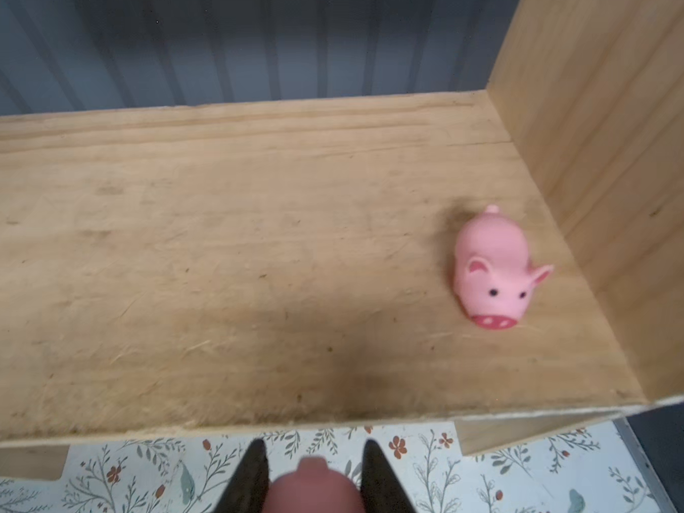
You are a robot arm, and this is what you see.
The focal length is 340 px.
Question: What's the distance from my viewpoint to the spot at (x=270, y=187)?
Answer: Approximately 195 millimeters.

Question: distance the spot at (x=151, y=464) and the wooden shelf @ (x=163, y=231)
Answer: Approximately 245 millimeters.

Question: checking depth order, the pink pig @ (x=313, y=509) or the side panel @ (x=662, y=178) nearer the camera?
Answer: The pink pig.

Question: What is the distance between the pink pig @ (x=313, y=509) and the side panel @ (x=662, y=178), measured point to point?
Answer: Approximately 158 millimeters.

Question: What's the camera's distance to the wooden shelf @ (x=163, y=231)?
Answer: Approximately 176 millimeters.

Question: From where this photo was taken, how far away is the spot at (x=433, y=294)?
Answer: Approximately 163 millimeters.

Question: Not the pixel distance, the real one: how far is the spot at (x=538, y=263) from the spot at (x=669, y=19)?
Answer: Approximately 94 millimeters.

